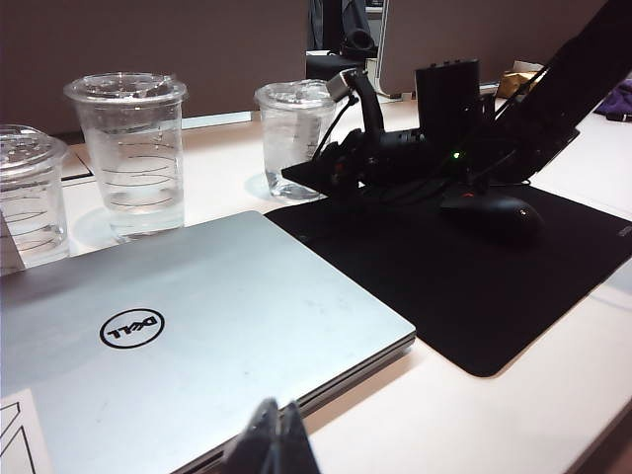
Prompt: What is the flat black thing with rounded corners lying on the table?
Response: A mouse pad

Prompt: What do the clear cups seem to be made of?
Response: Transparent plastic

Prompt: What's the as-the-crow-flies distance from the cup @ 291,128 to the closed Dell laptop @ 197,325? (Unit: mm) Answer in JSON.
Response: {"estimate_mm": 252}

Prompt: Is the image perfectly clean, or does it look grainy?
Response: Somewhat grainy

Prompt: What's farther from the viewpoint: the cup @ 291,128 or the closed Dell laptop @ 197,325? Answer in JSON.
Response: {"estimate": "cup"}

